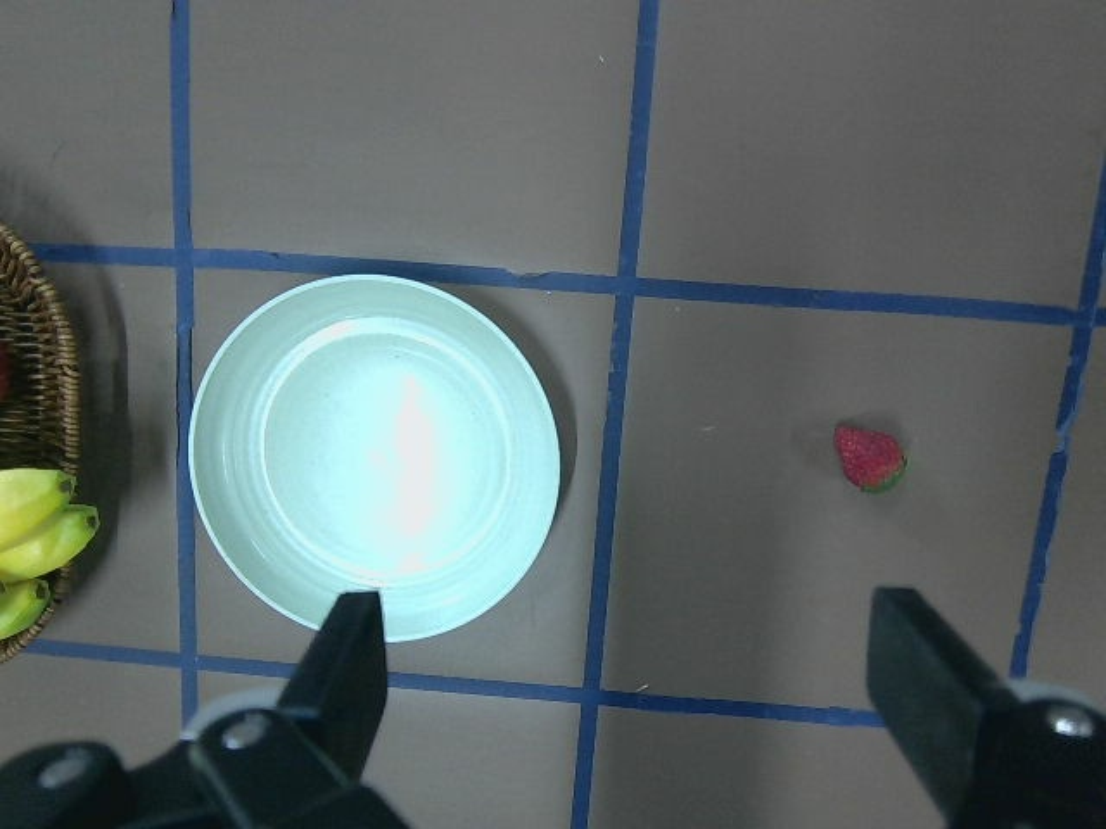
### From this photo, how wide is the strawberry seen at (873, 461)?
It measures about 31 mm.

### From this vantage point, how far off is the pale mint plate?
Maybe 439 mm.

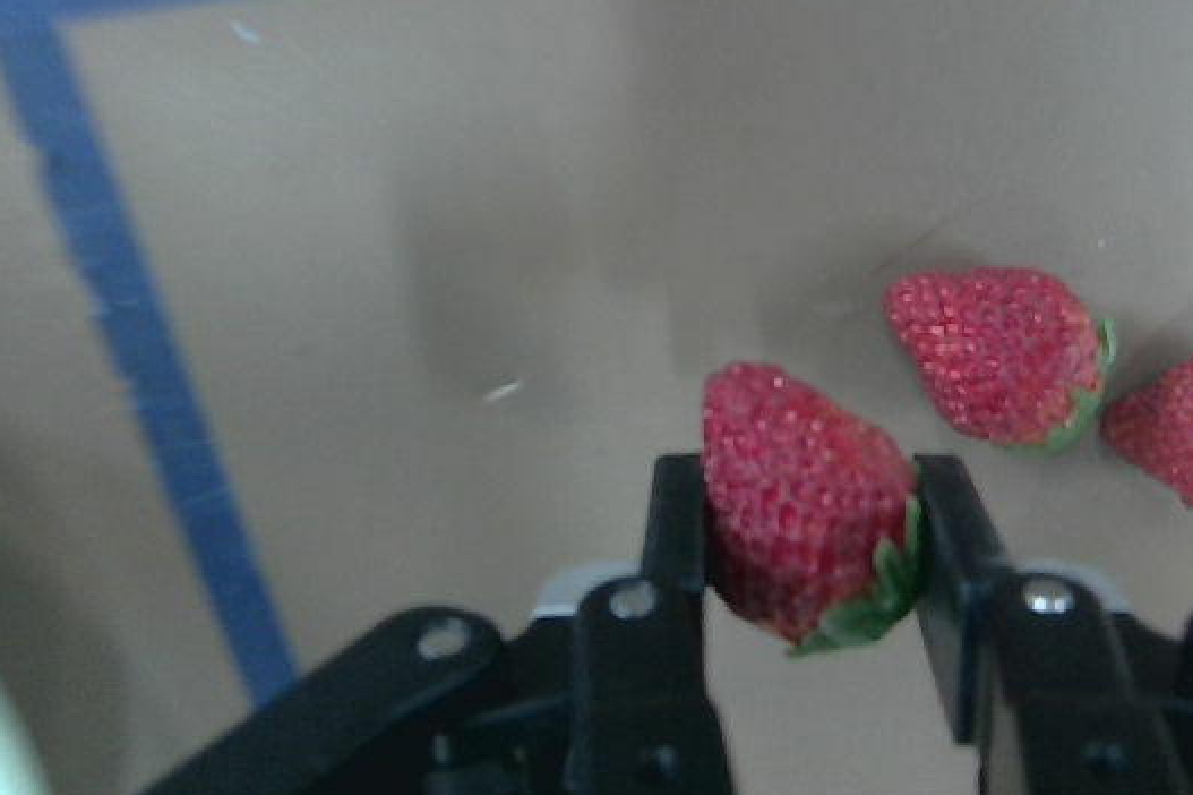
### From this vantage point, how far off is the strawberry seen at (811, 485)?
Maybe 135 mm.

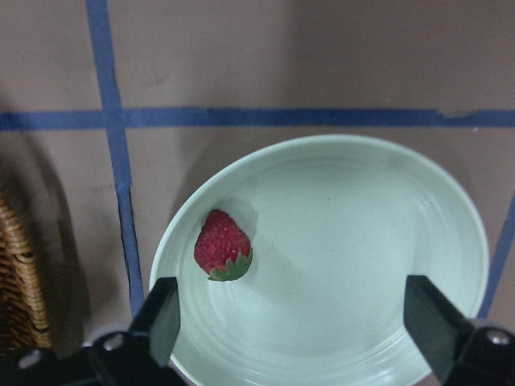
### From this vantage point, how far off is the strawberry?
Maybe 196 mm.

